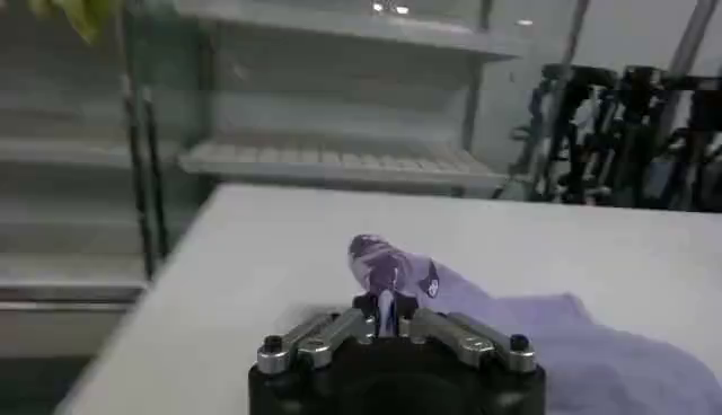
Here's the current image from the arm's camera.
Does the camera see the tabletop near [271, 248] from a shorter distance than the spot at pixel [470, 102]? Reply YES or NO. YES
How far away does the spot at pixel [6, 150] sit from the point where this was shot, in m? approximately 0.875 metres
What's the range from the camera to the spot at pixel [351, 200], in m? approximately 0.620 metres
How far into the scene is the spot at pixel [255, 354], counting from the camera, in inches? approximately 11.3 inches
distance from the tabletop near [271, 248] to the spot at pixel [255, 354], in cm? approximately 17.0 centimetres
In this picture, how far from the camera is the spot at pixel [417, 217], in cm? approximately 58.4 centimetres
